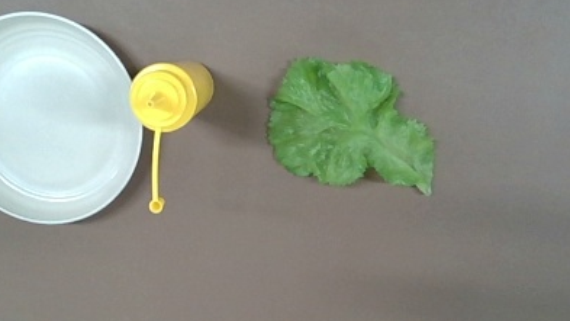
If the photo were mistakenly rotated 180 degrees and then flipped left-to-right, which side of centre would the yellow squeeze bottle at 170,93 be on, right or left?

left

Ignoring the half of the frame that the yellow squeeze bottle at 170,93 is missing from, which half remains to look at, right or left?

left

